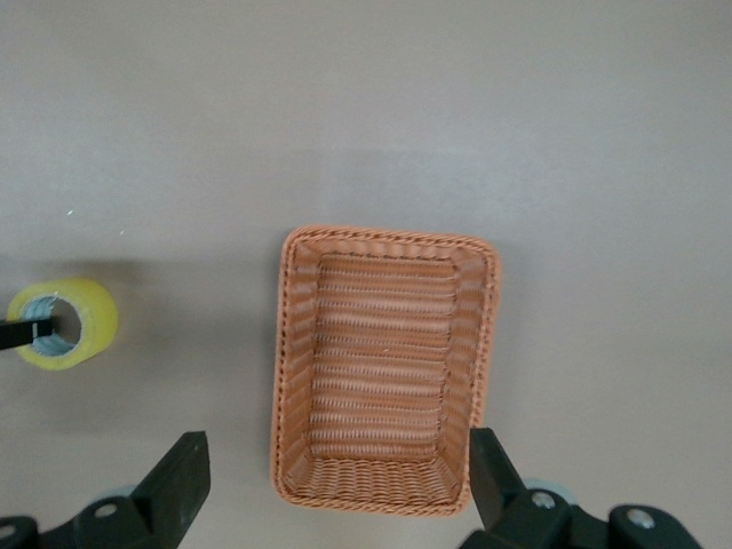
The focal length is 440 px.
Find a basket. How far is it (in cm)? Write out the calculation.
Location: (387, 311)
Edges: (371, 511), (393, 231)
Apparent size = sqrt((393 - 371)^2 + (511 - 231)^2) = 281 px
Physical size ≈ 33.7 cm
Depth = focal length * physical size / apparent size = 440 * 33.7 / 281 = 52.8 cm
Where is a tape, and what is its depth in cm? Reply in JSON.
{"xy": [49, 353], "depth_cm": 53.8}
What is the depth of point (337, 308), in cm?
55.8
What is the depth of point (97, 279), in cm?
56.5
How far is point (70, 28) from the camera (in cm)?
52.3
